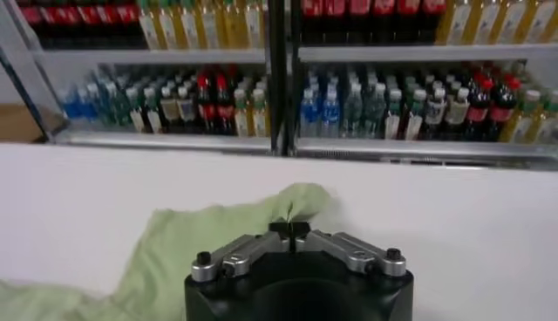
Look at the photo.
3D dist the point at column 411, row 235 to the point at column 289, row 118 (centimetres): 83.2
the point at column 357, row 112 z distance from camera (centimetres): 103.8
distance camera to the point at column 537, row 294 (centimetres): 19.2
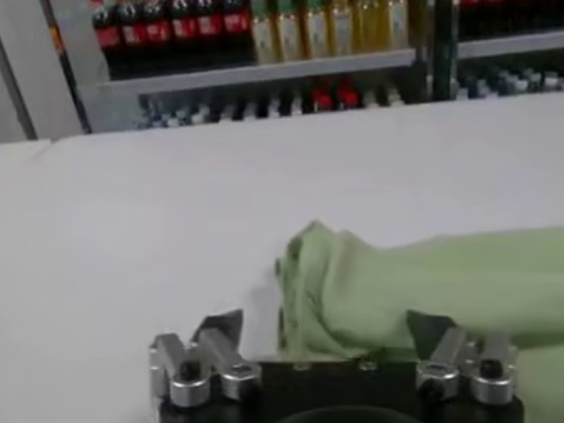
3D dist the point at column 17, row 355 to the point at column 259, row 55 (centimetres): 112.7
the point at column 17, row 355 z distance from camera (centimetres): 28.3
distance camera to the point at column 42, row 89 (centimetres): 200.9
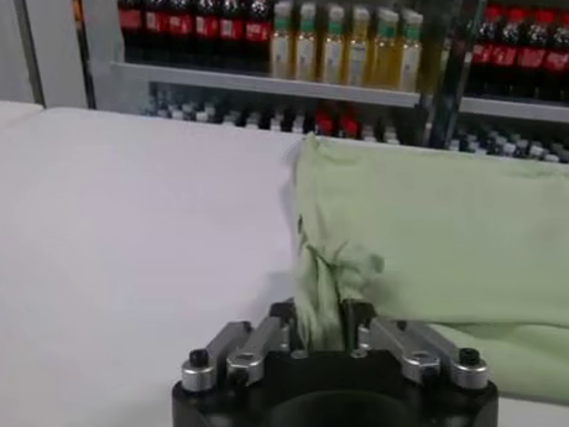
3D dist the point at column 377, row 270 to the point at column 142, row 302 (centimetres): 15.4
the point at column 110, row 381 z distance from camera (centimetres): 19.3
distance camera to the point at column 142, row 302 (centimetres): 23.9
